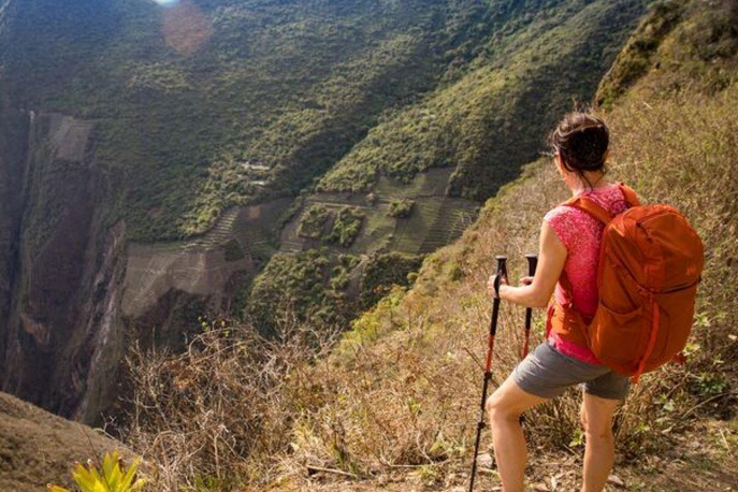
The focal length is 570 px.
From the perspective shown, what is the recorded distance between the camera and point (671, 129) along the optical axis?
20.6 ft

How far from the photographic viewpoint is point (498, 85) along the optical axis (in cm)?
3243

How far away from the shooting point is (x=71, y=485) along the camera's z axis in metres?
16.2

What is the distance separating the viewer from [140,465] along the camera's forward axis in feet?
15.6

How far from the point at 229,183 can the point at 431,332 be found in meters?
31.5

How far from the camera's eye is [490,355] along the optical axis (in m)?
2.98

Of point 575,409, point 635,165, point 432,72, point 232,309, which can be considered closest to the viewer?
point 575,409

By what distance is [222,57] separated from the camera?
156ft

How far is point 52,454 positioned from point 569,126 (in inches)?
788

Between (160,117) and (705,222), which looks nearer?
(705,222)

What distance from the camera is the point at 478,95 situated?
33.2 meters

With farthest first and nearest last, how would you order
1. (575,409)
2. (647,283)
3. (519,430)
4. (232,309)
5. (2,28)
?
(2,28) → (232,309) → (575,409) → (519,430) → (647,283)

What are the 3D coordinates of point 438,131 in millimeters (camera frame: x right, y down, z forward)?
(3966, -6504, 32529)

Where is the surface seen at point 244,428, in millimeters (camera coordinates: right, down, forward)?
(-1017, 1485, 4683)

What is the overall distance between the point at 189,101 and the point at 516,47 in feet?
80.1

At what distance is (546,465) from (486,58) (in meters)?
40.3

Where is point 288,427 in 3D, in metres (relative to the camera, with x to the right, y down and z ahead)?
(-0.64, 1.43, 4.55)

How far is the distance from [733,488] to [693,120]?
413 centimetres

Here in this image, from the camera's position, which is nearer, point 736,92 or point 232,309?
point 736,92

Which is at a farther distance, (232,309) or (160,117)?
(160,117)

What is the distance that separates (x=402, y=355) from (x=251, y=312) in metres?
24.9

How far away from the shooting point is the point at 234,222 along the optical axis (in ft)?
114

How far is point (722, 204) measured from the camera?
430cm
